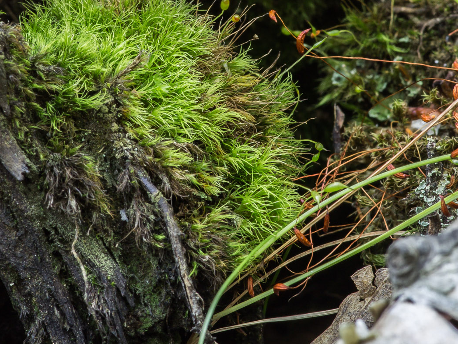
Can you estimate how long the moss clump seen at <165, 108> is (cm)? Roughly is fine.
approx. 4 cm

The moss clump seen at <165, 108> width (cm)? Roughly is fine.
approx. 3 cm

